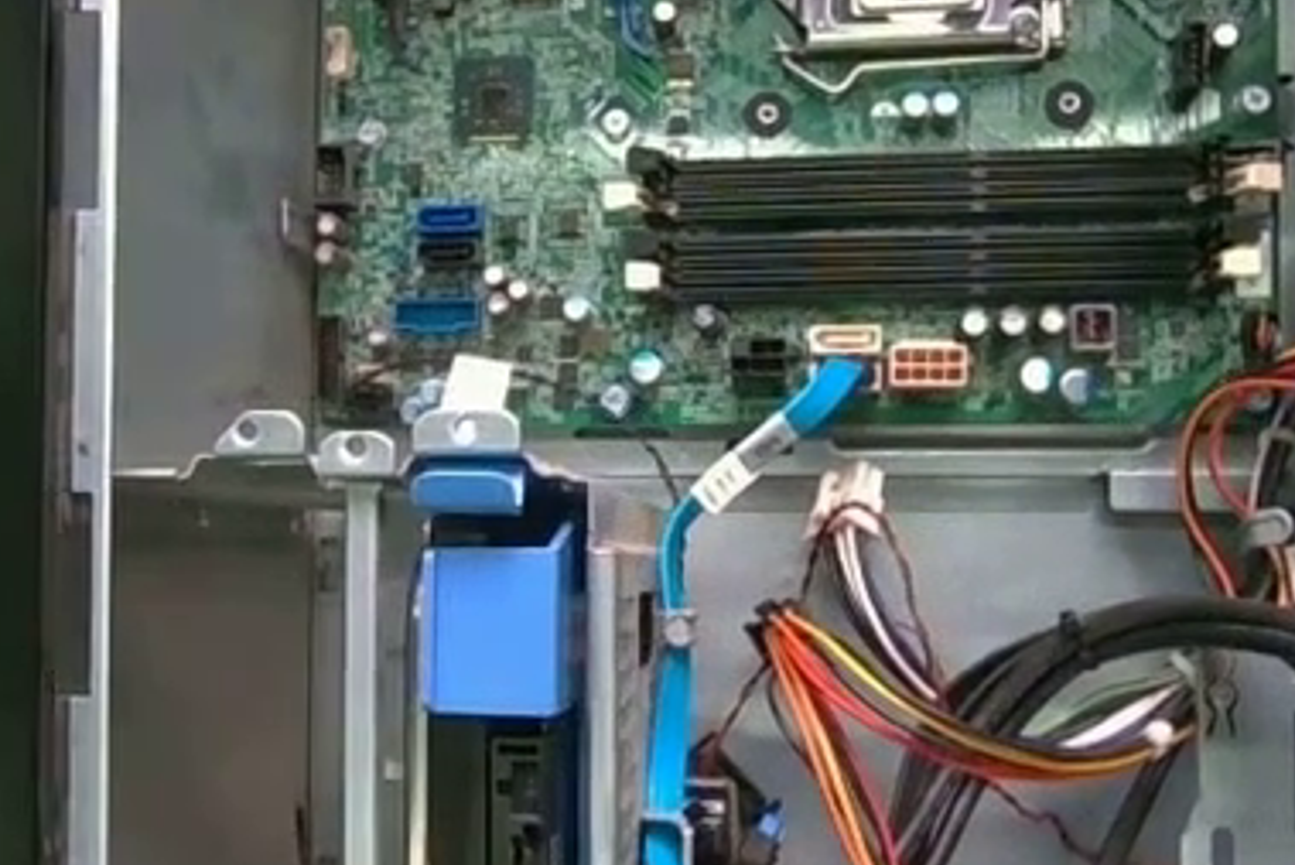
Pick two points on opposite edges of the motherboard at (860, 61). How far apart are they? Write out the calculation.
Real size: about 24.5 cm
Endpoints: (326, 61), (1276, 61)
Apparent size = 1276 - 326 = 950 px
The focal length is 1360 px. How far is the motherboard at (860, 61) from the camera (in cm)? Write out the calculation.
Depth = focal length * real size / apparent size = 1360 * 24.5 / 950 = 35.1 cm
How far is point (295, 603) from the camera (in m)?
0.36
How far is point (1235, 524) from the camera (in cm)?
33.1
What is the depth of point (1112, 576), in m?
0.35
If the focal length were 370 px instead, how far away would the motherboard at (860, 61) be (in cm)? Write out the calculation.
Depth = focal length * real size / apparent size = 370 * 24.5 / 950 = 9.5 cm
